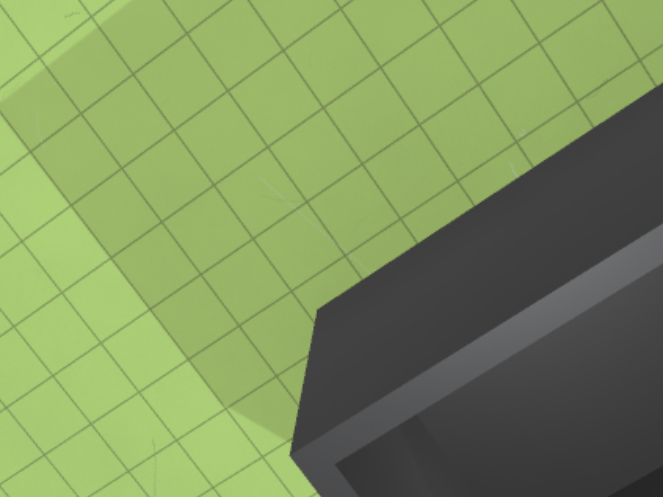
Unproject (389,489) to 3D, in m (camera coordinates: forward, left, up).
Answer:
(0.184, -0.011, -0.047)

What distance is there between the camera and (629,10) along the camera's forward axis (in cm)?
22.4

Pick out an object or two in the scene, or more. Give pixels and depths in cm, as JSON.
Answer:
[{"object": "bin", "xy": [610, 406], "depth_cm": 24.5}]

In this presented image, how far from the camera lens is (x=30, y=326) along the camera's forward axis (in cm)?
25.0

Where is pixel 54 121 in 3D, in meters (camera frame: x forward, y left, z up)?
(0.236, 0.071, 0.032)

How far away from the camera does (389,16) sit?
0.743ft

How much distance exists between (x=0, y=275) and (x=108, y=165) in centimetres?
4.3

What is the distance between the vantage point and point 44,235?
244 mm

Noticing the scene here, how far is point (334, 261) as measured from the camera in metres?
0.242

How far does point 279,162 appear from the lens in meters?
0.236

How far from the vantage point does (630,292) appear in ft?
0.779

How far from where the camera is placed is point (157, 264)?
24.4cm
